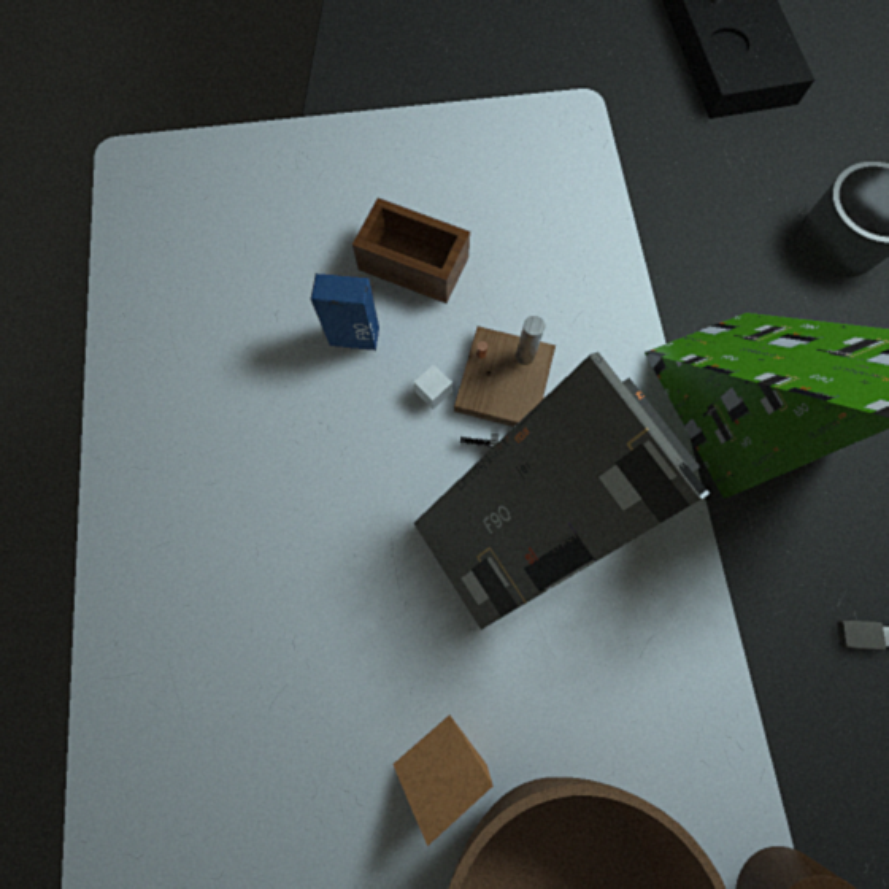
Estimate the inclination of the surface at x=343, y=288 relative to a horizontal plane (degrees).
0 deg

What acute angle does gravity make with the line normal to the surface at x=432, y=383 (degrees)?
1 deg

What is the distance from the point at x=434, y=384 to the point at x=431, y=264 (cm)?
10.5 centimetres

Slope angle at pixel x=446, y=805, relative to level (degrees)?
53 deg

